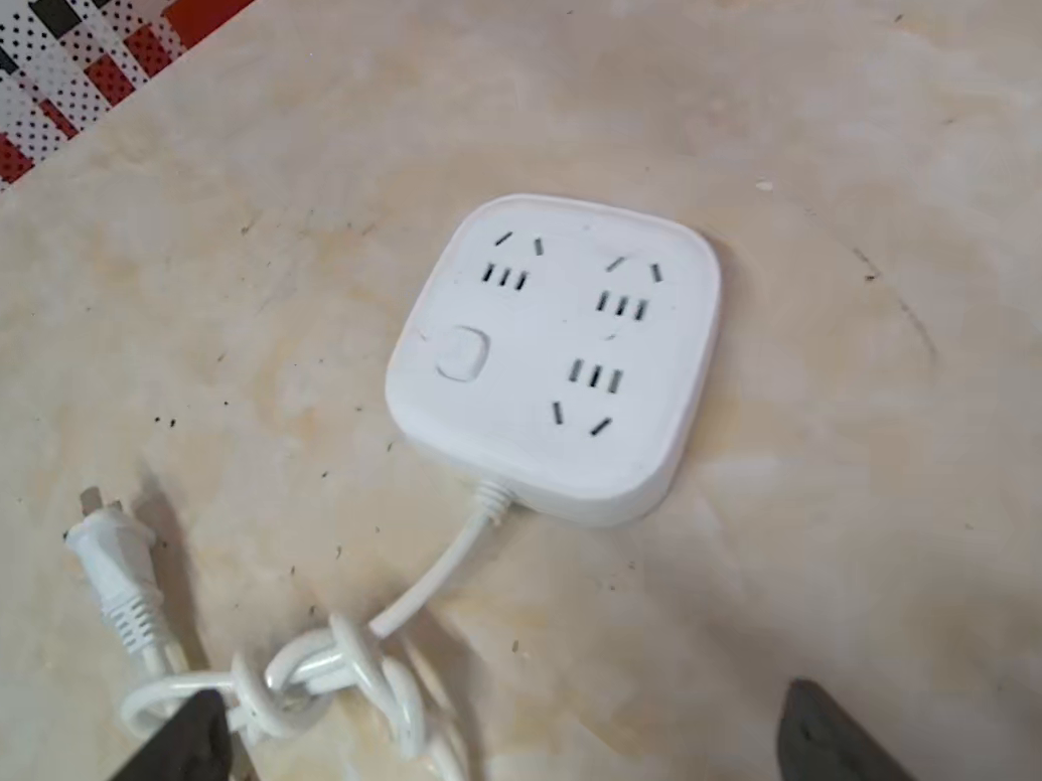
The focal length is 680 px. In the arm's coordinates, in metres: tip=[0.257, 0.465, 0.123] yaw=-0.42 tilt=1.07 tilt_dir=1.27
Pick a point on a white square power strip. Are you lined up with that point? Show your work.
White square power strip: pixel (553, 353)
Where the gripper would land if lowered straight down: (579, 779)
Offset right in the image ≈ 0.003 m
Offset up in the image ≈ 0.108 m
Image right, in the arm's axes = (cos(yaw), sin(yaw)) = (cos(-0.42), sin(-0.42)) = (0.913, -0.408)
Image up, in the arm's axes = (-sin(yaw), cos(yaw)) = (0.408, 0.913)
Move = offset right × image right + offset up × image up = 0.003 × (0.913, -0.408) + 0.108 × (0.408, 0.913) = (0.047, 0.097) m
New position = tip + move = (0.257, 0.465) + (0.047, 0.097) = (0.304, 0.562) m
Length of the move = √(0.047² + 0.097²) = 0.108 m
Lined up (within 0.02 m)? 0.108 ≥ 0.02, so no
